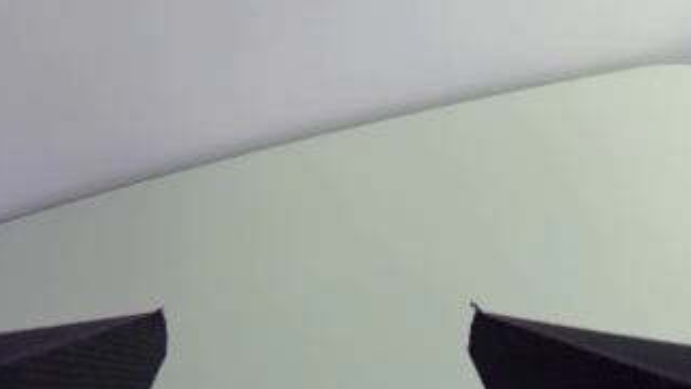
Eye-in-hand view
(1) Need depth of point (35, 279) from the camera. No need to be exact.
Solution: 43 cm.
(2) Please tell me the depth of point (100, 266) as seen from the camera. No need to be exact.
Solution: 44 cm.
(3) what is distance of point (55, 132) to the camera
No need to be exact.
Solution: 48 cm.
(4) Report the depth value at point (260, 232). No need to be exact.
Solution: 46 cm.
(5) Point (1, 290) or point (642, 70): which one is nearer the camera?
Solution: Point (1, 290).
